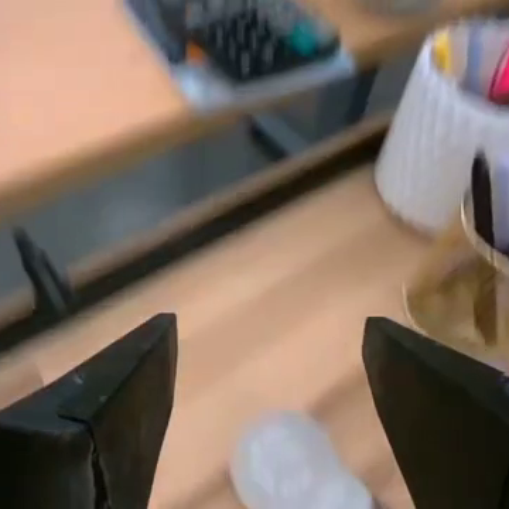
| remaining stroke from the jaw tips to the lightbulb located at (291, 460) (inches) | 3.3 |
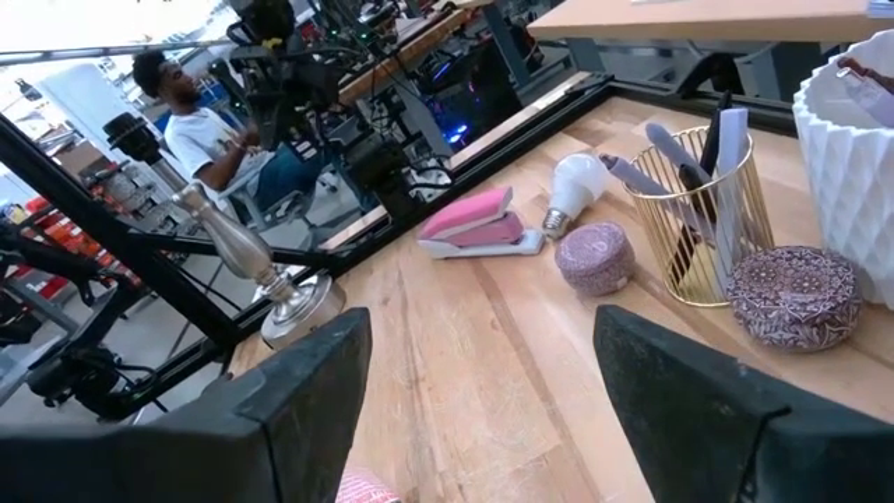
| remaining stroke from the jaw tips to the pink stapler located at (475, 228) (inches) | 14.9 |
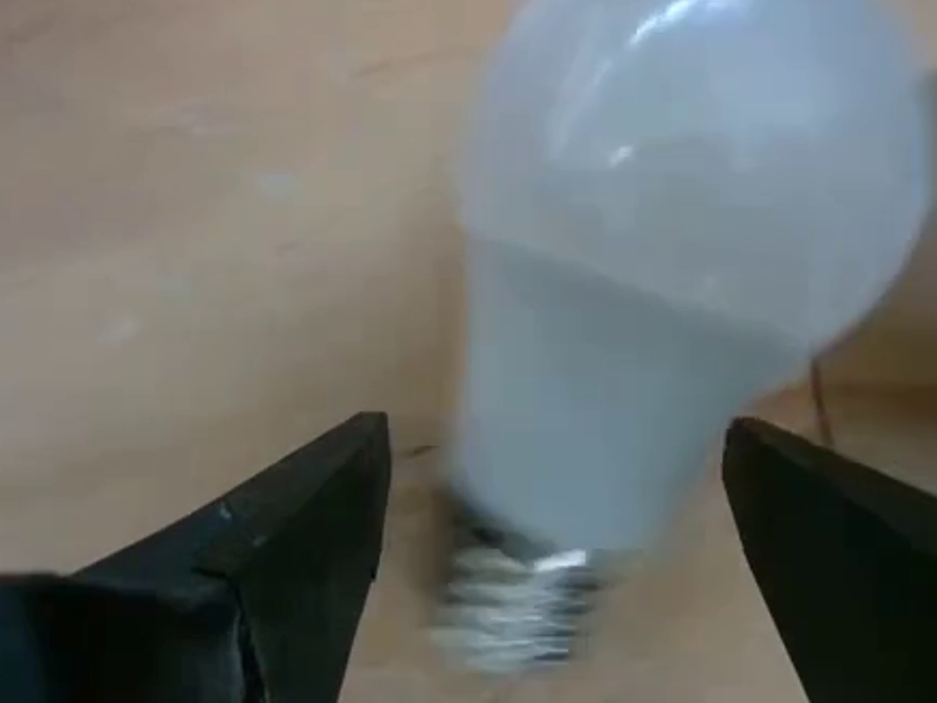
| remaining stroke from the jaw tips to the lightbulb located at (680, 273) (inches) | 0.7 |
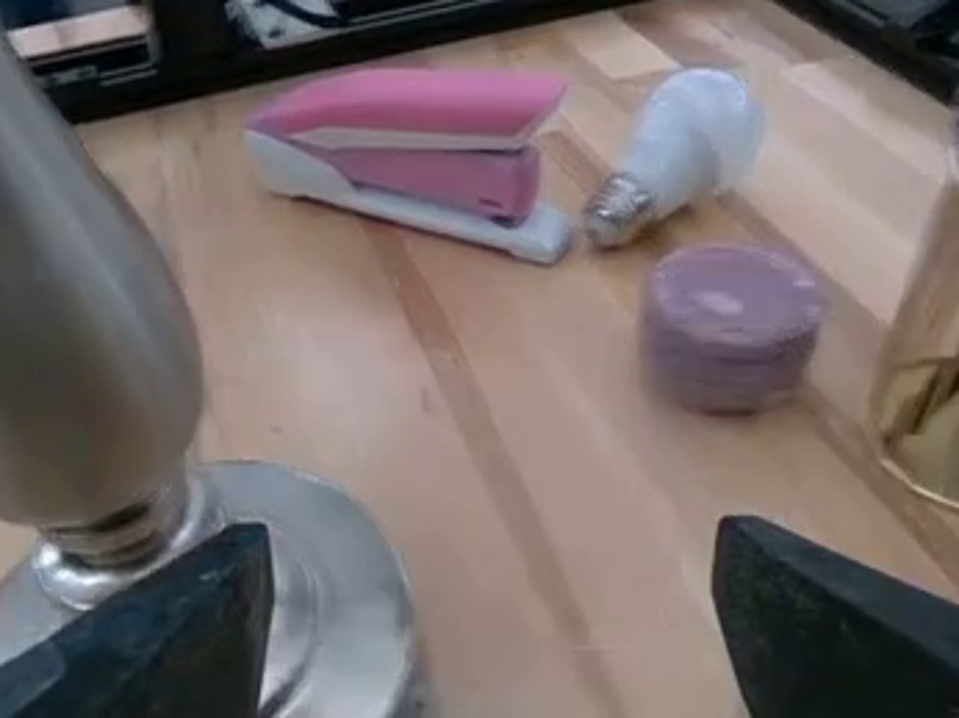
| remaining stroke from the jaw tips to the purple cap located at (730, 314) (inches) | 8.0 |
